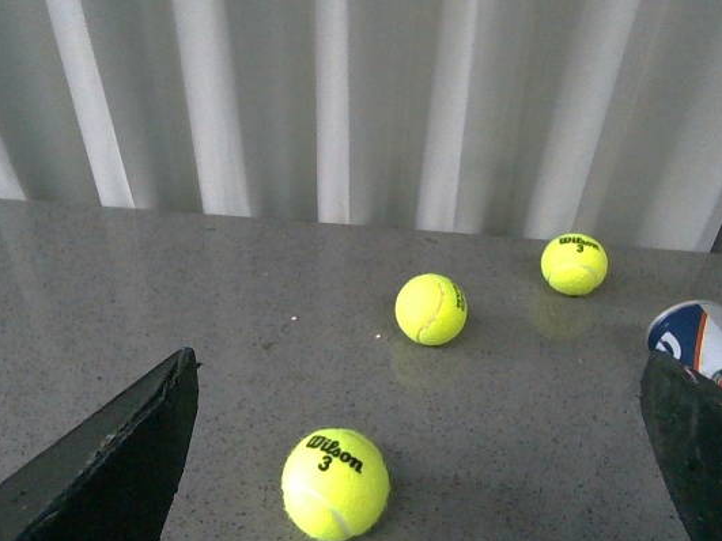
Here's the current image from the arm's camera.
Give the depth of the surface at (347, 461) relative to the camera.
About 33.7 cm.
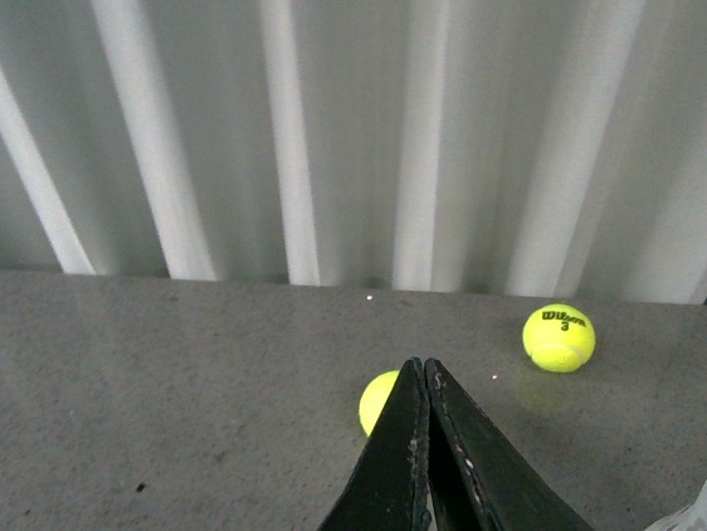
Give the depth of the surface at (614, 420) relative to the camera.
About 46.1 cm.
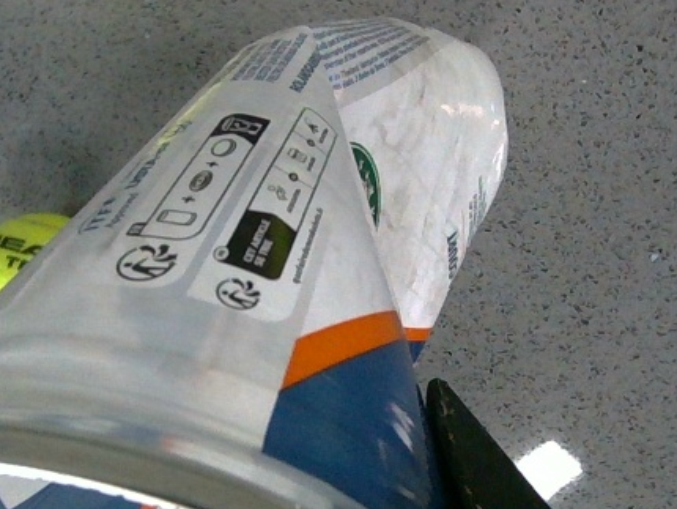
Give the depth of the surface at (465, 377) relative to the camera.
About 31.7 cm.
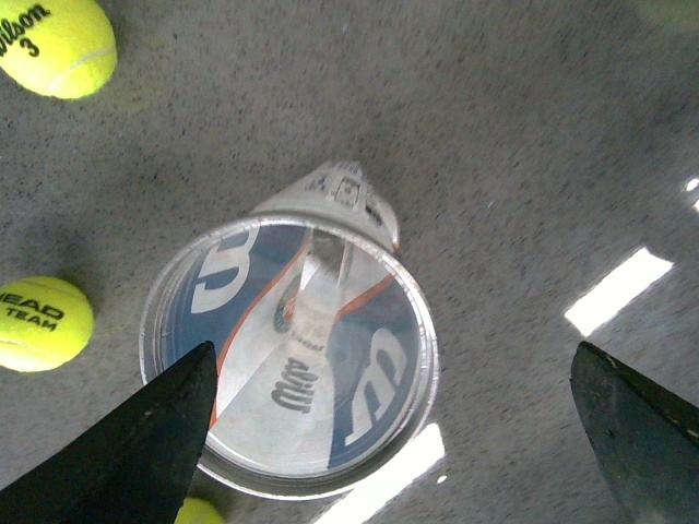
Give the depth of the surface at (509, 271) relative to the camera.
About 30.6 cm.
